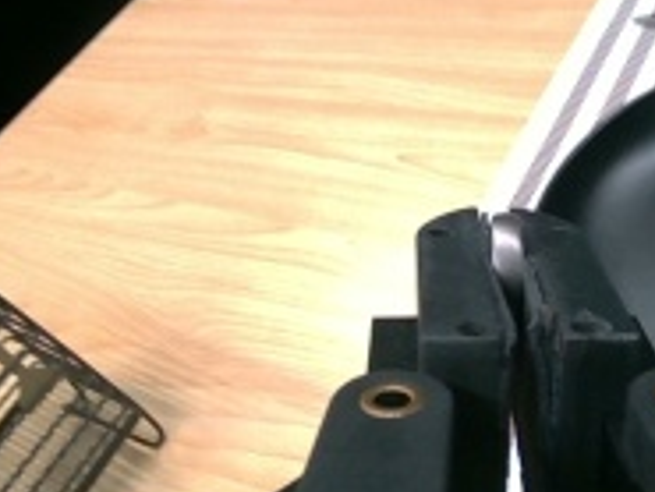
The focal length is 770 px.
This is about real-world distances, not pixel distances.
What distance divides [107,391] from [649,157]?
0.886 feet

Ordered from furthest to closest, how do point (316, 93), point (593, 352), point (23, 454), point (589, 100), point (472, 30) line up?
point (316, 93) > point (472, 30) > point (23, 454) > point (589, 100) > point (593, 352)

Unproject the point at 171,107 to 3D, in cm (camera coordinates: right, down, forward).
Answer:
(-11.6, -10.5, 60.1)

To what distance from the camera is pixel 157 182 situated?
0.542 metres

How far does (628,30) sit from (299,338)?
253 mm

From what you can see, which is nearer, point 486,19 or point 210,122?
point 486,19

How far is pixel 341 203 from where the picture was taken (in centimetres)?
44.0

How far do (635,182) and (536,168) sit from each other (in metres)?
0.063

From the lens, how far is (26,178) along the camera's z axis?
2.070 ft

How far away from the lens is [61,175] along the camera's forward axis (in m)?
0.609

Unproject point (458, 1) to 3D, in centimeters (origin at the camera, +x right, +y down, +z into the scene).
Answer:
(9.0, -16.8, 51.6)

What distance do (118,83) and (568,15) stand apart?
385mm

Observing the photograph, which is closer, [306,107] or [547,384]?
[547,384]

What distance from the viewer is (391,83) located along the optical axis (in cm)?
49.3

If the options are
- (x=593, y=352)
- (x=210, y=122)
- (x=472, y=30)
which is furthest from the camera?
(x=210, y=122)

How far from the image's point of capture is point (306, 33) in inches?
22.89

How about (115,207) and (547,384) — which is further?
(115,207)

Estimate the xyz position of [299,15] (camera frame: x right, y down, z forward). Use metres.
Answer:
(-0.021, -0.180, 0.604)

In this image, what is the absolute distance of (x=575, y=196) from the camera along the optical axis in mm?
335

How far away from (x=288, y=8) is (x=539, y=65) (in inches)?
10.04

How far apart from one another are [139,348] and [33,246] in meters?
0.163

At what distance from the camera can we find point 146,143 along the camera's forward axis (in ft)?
1.913

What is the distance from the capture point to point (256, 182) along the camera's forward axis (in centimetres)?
49.0
